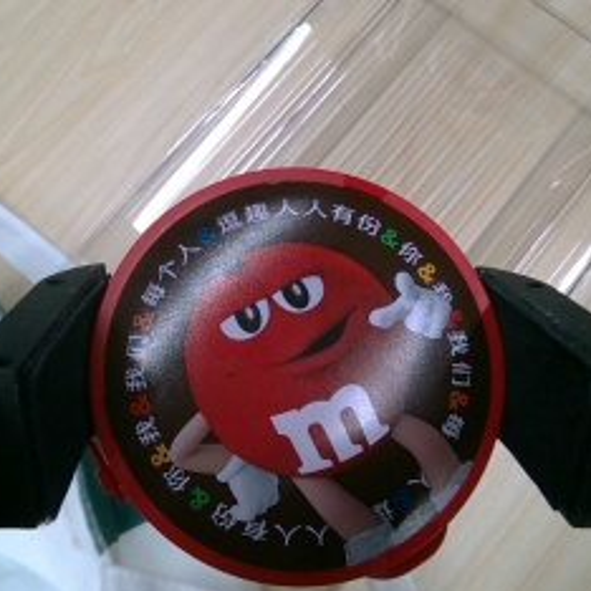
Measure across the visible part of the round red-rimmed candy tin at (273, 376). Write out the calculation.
True size ≈ 6.3 cm
Edge pixels: (94, 376), (503, 376)
Size in the image = 503 - 94 = 409 px
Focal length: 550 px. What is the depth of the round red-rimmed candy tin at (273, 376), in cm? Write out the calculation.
Depth = focal length · true size / size in the image = 550 · 6.3 / 409 = 8.5 cm
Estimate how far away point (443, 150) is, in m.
0.303
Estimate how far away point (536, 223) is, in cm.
29.5
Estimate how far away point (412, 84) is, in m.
0.310
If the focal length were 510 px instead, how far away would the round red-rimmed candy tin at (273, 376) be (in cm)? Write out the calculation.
Depth = focal length · true size / size in the image = 510 · 6.3 / 409 = 7.9 cm
